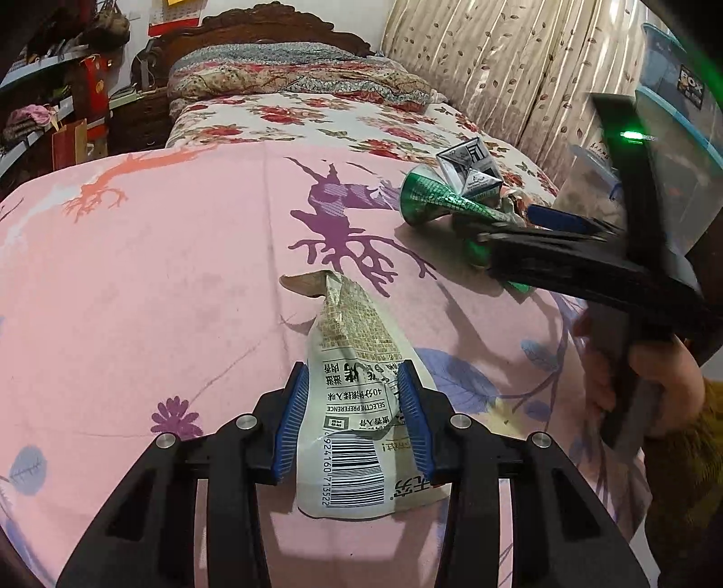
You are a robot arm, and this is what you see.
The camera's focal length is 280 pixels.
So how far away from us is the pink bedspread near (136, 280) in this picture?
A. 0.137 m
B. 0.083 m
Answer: A.
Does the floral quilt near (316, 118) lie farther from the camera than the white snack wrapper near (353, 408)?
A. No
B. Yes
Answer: B.
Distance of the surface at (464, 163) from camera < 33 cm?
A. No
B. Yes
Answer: B.
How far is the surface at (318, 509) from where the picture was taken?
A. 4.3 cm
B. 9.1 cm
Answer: B.
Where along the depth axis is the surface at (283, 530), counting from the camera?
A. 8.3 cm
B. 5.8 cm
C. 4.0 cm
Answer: A.
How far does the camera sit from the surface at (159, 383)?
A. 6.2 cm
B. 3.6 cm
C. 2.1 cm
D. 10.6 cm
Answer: D.
